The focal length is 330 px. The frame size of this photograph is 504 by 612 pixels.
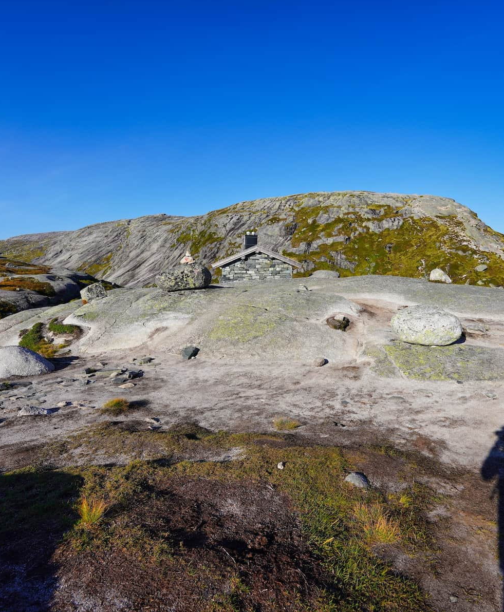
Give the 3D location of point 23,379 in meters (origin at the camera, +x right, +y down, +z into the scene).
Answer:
(-13.16, 4.26, 19.10)

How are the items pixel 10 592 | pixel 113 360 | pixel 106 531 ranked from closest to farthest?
pixel 10 592 → pixel 106 531 → pixel 113 360

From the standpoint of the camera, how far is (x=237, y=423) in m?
12.6

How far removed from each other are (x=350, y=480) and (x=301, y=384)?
876 centimetres

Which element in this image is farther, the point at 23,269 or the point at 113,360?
the point at 23,269

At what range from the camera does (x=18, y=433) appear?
11571 millimetres

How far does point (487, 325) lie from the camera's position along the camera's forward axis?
23712 mm

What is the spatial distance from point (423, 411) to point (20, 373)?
70.6 feet

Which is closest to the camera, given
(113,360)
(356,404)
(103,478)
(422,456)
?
(103,478)

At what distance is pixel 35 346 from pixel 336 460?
2623 cm

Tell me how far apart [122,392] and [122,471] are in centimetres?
842

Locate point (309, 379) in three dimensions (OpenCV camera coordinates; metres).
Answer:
(3.05, 3.96, 17.79)

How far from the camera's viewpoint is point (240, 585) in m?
5.27

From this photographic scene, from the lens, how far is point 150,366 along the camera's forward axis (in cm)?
2105

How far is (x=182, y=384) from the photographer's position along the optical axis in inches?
694

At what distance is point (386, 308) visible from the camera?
2798 cm

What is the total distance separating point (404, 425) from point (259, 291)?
2095cm

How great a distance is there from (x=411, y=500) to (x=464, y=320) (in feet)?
70.0

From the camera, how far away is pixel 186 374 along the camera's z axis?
63.5 ft

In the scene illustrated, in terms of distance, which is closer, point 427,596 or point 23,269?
point 427,596

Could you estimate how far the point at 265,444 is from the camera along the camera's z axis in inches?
411

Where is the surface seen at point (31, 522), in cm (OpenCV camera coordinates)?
(-435, 427, 654)

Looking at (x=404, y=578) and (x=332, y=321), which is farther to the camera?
(x=332, y=321)
